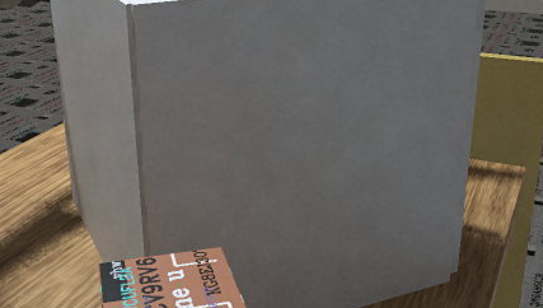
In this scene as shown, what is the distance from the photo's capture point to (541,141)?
1.062m

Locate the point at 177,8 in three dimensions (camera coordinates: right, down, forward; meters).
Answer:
(-0.064, -0.099, 0.485)

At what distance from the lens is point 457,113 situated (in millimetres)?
631

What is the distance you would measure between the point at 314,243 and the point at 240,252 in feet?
0.224

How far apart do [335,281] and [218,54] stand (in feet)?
0.793

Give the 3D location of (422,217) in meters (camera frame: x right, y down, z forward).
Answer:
(0.136, 0.057, 0.656)

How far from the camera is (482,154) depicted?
110.4 cm

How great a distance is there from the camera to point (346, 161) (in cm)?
59.6

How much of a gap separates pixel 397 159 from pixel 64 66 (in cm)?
36.7

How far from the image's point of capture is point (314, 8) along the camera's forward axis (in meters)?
0.532

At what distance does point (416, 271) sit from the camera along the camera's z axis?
26.68 inches

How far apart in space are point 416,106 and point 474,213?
0.271m

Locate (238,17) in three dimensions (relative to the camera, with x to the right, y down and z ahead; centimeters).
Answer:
(-2.3, -9.7, 50.8)

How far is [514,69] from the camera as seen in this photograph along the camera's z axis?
104.0 centimetres

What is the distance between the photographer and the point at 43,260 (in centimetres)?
73.3

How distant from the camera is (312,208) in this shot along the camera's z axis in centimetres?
59.7
